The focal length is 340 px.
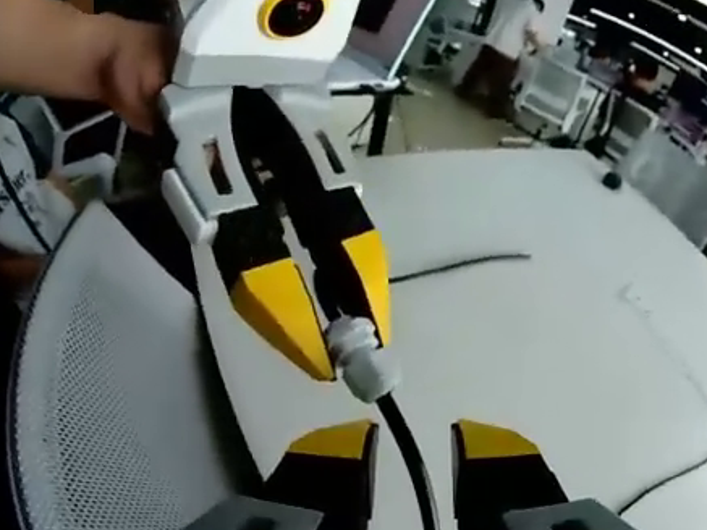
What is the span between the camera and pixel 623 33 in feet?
9.702

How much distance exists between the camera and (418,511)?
223mm

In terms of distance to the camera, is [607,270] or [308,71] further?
[607,270]

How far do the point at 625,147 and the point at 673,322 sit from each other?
2.015 meters

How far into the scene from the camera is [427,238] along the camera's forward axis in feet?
1.524

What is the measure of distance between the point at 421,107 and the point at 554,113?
4.025 ft

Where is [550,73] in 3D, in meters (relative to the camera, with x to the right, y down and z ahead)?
(1.464, -1.491, 2.006)

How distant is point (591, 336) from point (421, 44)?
448.5cm

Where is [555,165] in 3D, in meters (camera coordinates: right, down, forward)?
(0.523, -0.264, 0.758)

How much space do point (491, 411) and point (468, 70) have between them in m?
3.778

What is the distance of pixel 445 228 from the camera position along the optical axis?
0.484 m

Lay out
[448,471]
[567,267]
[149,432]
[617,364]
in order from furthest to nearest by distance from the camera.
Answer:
[567,267]
[617,364]
[448,471]
[149,432]

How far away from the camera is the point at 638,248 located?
553 millimetres

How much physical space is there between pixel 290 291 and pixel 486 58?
3.735m

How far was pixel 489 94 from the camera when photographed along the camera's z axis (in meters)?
3.027

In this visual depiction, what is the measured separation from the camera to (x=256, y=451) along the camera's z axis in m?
0.246

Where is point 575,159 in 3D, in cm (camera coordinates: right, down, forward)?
(65.9, -32.3, 84.0)

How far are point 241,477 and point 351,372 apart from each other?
0.677 ft

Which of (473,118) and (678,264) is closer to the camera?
(678,264)

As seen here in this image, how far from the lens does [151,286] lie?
278 millimetres

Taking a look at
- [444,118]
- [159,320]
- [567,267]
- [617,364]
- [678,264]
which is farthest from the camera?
[444,118]

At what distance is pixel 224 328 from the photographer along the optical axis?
32.5 centimetres

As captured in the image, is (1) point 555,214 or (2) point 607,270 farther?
(1) point 555,214
